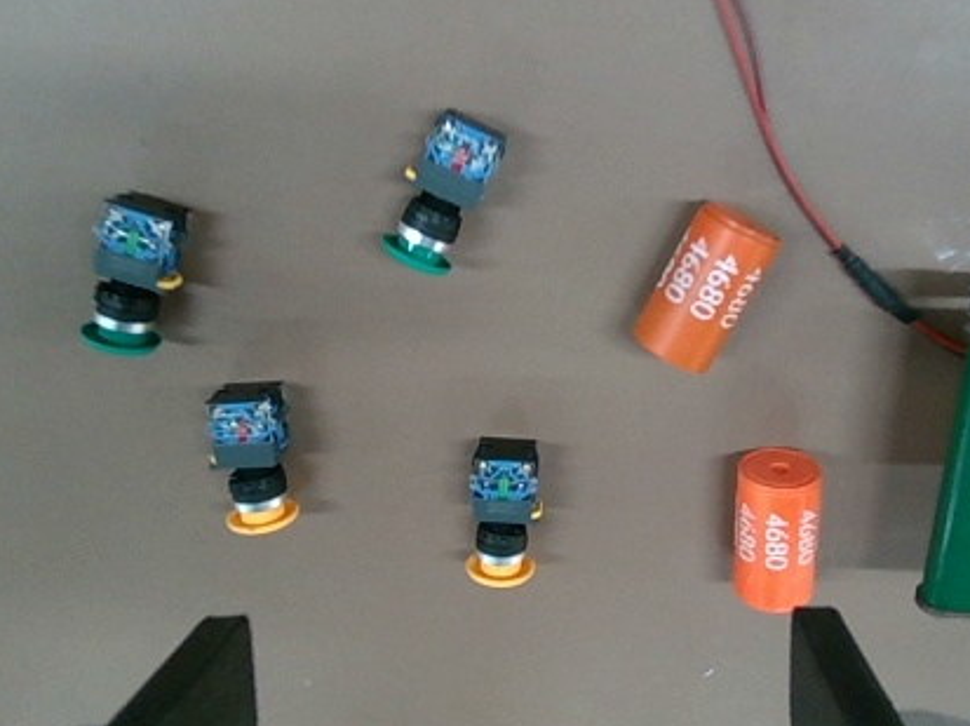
- the orange cylinder at x=726, y=252 observed depth (centimetres): 44.5
- the orange cylinder at x=726, y=252 width estimate (centimetres): 4.3
- longest extent of the orange cylinder at x=726, y=252 (centimetres): 8.1
